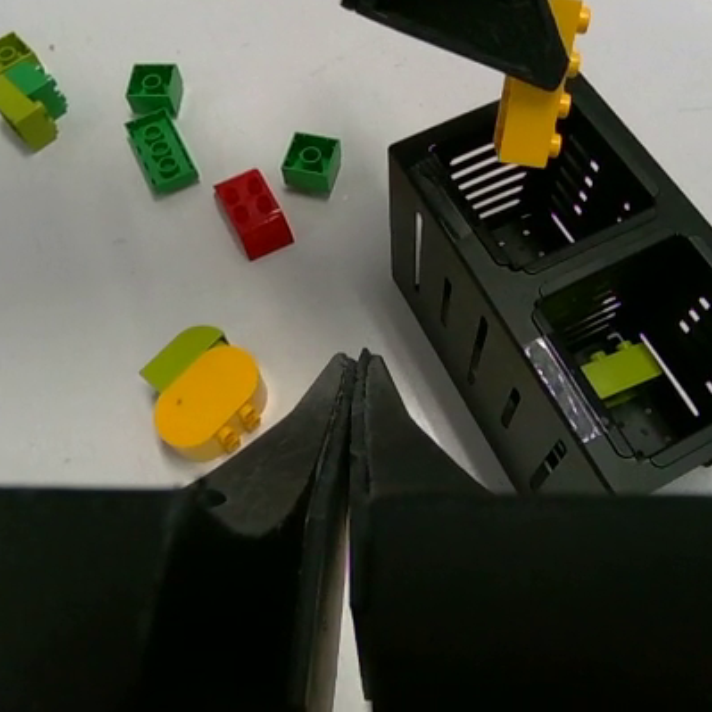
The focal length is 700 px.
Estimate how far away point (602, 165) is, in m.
0.339
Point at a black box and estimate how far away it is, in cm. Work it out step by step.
Location: (527, 270)
Edge pixels: (485, 107), (696, 466)
Apparent span = √((696 − 485)² + (466 − 107)²) = 416 px
Actual span ≈ 18.5 cm
Depth = focal length × actual span ÷ apparent span = 700 × 18.5 ÷ 416 = 31.1 cm
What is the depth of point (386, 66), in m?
0.529
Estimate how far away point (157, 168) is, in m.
0.475
